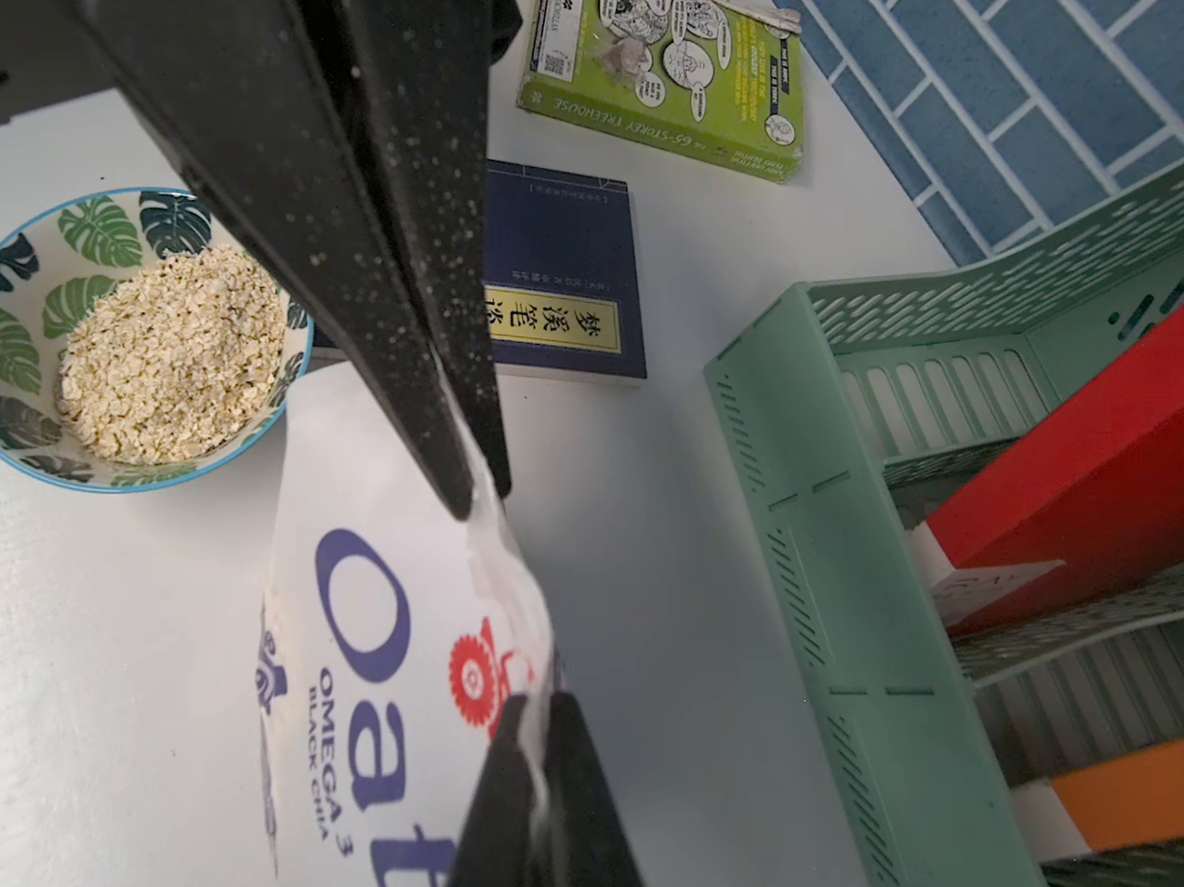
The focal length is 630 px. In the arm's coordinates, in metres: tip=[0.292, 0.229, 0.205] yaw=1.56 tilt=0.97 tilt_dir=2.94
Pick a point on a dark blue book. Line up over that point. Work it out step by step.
Dark blue book: at (562, 287)
Where the gripper would land: (404, 716)
Gap right in the image: about 0.070 m
Gap up in the image: about 0.205 m
Image right, in the arm's axes = (cos(yaw), sin(yaw)) = (cos(1.56), sin(1.56)) = (0.011, 1.000)
Image up, in the arm's axes = (-sin(yaw), cos(yaw)) = (-1.000, 0.011)
Move = gap right * image right + gap up * image up = 0.070 * (0.011, 1.000) + 0.205 * (-1.000, 0.011) = (-0.204, 0.072) m
New position = tip + move = (0.292, 0.229) + (-0.204, 0.072) = (0.088, 0.301) m
Length of the move = sqrt((-0.204)^2 + 0.072^2) = 0.216 m
Lined up before moving (within 0.02 m)? 0.216 >= 0.02, so no
